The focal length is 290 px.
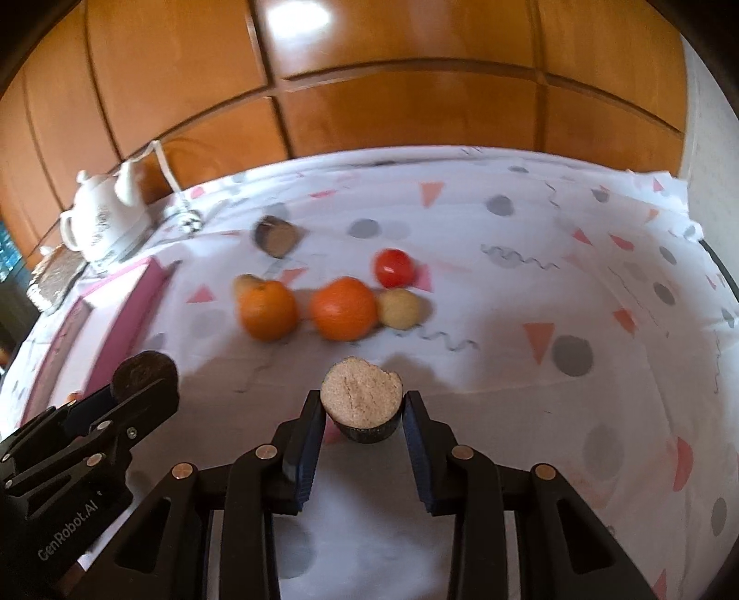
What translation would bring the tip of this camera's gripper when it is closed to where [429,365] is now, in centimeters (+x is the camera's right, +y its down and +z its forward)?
(3.5, -1.2, 2.4)

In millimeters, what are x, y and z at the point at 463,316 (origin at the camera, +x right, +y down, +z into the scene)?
(63, -4, 173)

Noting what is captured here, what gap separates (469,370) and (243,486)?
0.12m

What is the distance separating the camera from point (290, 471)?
71 millimetres

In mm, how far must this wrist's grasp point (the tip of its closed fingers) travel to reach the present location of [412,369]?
37

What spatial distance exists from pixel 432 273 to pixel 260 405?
0.488 ft

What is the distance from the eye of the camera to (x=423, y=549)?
89 mm

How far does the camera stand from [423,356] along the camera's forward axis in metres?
0.16

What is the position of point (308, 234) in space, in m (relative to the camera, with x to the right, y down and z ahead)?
(-0.053, -0.084, 0.260)

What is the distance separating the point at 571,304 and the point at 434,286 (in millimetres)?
105

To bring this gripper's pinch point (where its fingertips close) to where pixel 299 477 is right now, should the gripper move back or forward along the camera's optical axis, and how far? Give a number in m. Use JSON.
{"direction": "back", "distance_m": 0.058}

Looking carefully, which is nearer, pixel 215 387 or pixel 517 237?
pixel 215 387

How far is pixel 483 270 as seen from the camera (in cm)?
20.0

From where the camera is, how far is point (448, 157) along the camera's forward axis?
332 millimetres

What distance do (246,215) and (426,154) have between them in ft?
0.82

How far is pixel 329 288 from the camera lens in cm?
16.1

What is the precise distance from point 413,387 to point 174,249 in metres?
0.31

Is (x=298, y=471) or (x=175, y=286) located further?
(x=175, y=286)

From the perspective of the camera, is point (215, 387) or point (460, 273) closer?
point (215, 387)

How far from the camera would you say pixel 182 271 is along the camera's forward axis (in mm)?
251

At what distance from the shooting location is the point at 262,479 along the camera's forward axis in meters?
0.07

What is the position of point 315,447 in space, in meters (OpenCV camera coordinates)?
(-0.017, 0.044, 0.092)

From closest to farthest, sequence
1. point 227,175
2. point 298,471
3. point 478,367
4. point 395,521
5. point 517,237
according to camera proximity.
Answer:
point 298,471
point 395,521
point 478,367
point 517,237
point 227,175

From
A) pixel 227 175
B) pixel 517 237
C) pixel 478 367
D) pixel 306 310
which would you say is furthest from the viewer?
pixel 227 175

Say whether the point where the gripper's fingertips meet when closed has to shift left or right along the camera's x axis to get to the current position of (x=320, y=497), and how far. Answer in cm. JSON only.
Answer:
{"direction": "left", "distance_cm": 2.1}

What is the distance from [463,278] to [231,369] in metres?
0.17

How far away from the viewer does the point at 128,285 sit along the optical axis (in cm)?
25.5
